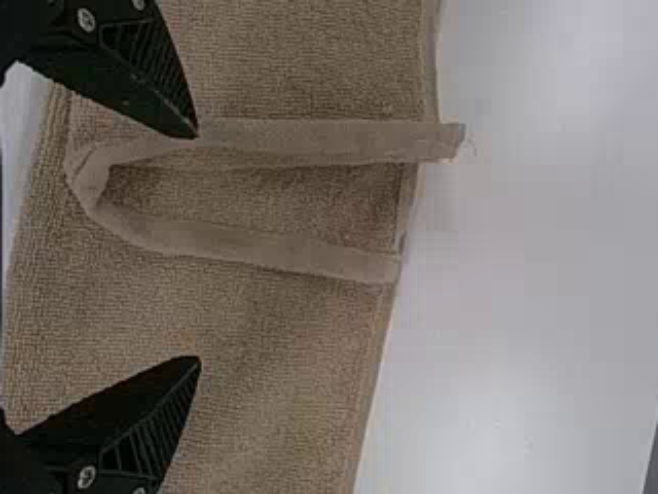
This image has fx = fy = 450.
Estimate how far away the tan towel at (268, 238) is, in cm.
20.3
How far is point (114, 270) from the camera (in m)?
0.203
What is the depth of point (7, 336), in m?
0.189
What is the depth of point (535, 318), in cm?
26.9
